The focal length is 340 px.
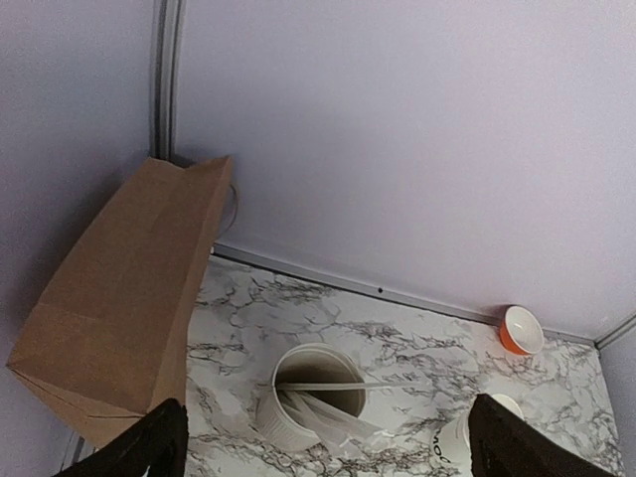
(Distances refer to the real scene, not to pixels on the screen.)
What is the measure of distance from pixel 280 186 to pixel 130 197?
248mm

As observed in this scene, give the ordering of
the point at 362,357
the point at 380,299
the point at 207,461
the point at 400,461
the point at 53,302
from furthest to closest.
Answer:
1. the point at 380,299
2. the point at 362,357
3. the point at 400,461
4. the point at 207,461
5. the point at 53,302

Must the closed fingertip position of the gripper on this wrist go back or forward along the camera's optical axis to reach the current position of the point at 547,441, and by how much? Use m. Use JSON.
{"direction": "back", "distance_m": 0.034}

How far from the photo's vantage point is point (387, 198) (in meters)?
0.512

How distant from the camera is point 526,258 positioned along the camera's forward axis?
0.567 m

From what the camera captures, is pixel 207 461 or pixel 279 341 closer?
pixel 207 461

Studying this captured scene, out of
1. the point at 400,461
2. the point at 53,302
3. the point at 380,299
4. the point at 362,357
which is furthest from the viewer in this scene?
the point at 380,299

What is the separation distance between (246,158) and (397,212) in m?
0.251

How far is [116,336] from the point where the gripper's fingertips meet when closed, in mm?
186

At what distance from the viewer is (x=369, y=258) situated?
2.004ft

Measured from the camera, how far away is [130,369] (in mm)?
191

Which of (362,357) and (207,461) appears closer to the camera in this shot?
(207,461)

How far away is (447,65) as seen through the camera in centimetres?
35.7

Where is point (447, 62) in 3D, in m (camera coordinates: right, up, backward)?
(0.153, 0.226, -0.354)

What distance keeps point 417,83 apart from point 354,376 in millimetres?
364

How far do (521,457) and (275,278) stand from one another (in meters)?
0.558

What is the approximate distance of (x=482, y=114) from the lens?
39.4 cm

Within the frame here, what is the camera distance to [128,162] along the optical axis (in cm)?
40.2

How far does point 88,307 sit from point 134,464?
200 mm

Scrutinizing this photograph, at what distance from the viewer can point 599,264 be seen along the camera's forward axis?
21.72 inches

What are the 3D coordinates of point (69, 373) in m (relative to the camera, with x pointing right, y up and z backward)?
(-0.174, -0.088, -0.172)

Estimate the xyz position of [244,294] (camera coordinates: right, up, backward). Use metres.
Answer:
(-0.136, -0.085, -0.561)

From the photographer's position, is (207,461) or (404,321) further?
(404,321)

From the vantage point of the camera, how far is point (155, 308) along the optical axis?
22.8 cm

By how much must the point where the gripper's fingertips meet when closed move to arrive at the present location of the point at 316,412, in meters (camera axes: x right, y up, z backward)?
(-0.009, -0.130, -0.243)

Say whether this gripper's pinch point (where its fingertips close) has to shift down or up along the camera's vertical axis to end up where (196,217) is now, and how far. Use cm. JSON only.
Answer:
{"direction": "up", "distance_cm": 8.0}

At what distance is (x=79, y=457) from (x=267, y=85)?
1.902 ft
